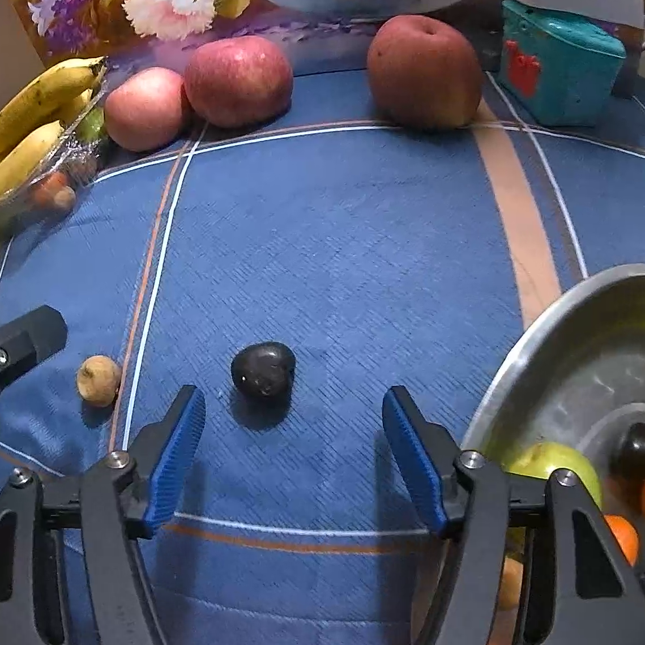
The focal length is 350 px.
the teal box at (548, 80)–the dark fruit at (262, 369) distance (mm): 256
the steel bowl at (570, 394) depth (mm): 116
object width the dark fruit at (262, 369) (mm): 26
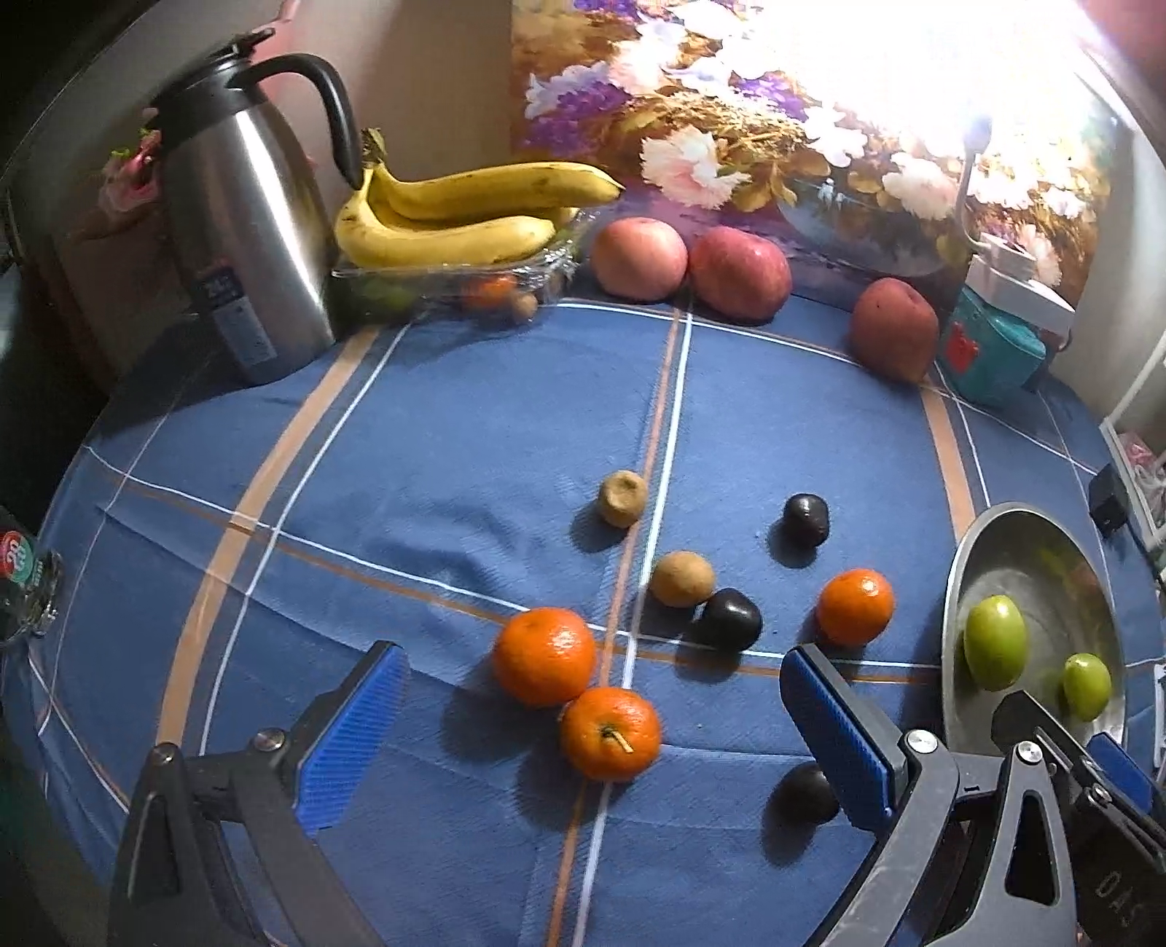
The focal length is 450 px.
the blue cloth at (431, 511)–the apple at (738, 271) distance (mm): 258
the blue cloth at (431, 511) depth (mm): 218
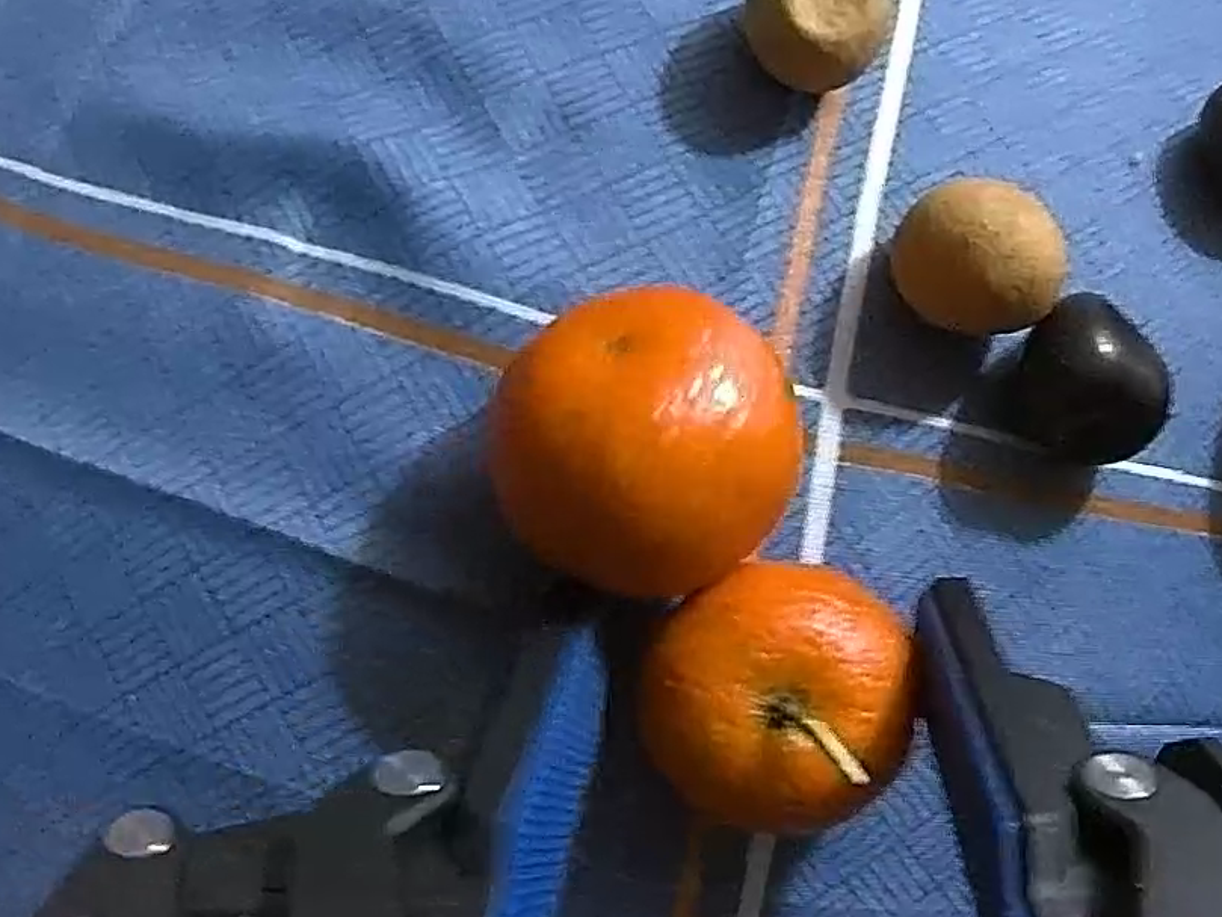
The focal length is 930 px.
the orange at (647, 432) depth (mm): 104
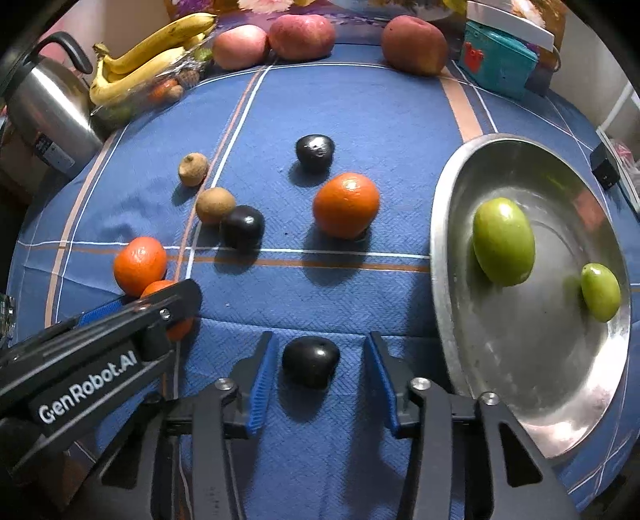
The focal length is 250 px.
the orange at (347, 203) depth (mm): 114
